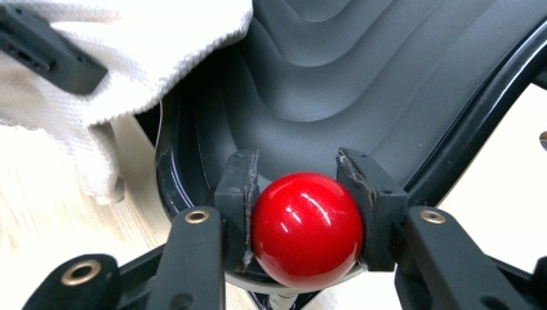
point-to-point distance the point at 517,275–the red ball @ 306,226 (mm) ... 46
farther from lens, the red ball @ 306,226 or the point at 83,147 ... point at 83,147
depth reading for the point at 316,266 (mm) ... 72
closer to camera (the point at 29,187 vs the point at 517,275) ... point at 517,275
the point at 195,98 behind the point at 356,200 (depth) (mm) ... 79
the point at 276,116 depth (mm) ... 172
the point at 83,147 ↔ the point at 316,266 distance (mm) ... 156
